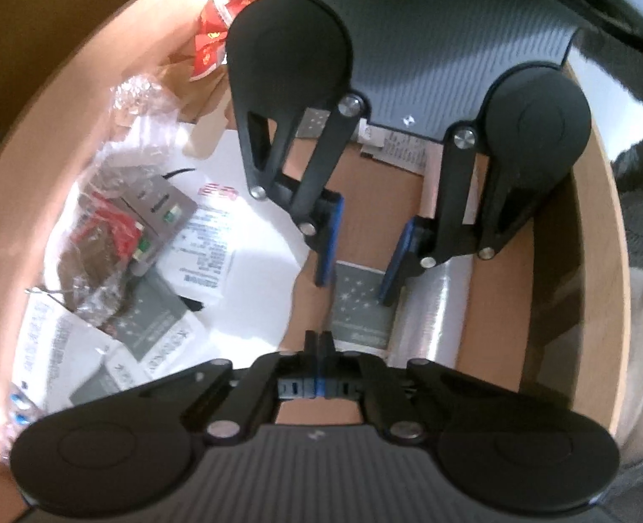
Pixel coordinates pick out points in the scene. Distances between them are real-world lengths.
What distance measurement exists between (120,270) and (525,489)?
201 mm

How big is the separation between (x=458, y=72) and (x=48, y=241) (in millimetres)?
259

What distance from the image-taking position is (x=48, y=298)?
0.508 ft

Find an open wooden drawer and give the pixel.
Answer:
[594,245]

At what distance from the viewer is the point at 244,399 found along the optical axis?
74 millimetres

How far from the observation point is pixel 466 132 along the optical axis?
83mm

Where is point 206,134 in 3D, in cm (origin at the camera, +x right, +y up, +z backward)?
(-8.1, 9.1, -19.9)

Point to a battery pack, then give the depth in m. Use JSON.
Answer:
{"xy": [157, 212], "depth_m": 0.175}

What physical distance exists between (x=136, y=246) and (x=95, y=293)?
0.040 m

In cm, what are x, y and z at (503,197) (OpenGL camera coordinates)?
(6.6, 2.3, -9.8)

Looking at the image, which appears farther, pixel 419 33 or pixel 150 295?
pixel 150 295

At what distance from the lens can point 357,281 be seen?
18.2cm

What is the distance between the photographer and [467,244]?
0.400 ft

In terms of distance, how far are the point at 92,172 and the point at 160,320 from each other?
0.410 feet

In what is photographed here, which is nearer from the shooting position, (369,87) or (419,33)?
(419,33)

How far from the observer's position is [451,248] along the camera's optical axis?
4.89 inches

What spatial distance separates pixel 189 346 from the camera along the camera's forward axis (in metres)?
0.163

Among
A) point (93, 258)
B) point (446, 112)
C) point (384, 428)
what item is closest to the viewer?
point (384, 428)

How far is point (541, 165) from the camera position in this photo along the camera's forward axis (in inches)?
3.26
